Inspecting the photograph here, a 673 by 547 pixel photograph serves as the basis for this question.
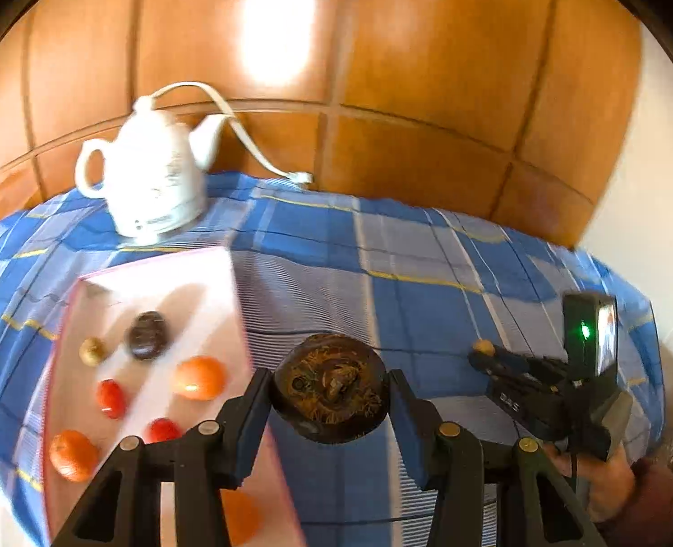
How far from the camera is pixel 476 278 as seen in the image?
1.220 ft

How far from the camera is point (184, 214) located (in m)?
0.33

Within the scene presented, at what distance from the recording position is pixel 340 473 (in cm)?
15.5

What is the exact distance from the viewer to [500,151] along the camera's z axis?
0.46m

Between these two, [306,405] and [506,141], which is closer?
[306,405]

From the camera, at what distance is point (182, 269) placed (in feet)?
0.88

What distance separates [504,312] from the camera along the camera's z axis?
1.071 feet

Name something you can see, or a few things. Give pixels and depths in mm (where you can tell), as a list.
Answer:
- wooden cabinet (280, 37)
- shallow white box (203, 276): 276 mm
- kettle (149, 168): 265 mm

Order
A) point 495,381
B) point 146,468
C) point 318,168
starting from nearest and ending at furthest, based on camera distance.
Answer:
1. point 146,468
2. point 495,381
3. point 318,168

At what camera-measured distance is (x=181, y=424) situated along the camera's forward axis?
158mm

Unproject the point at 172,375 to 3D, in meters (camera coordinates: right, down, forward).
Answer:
(-0.134, 0.081, 0.187)

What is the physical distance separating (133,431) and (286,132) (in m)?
0.48

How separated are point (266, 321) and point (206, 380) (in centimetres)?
9.2

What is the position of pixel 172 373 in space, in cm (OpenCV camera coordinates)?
(-13.6, 8.0, 18.8)

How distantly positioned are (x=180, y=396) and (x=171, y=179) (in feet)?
0.85

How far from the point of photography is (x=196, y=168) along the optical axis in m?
0.32

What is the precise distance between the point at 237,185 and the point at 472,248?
43.3 centimetres

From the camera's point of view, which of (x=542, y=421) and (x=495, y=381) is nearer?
(x=542, y=421)
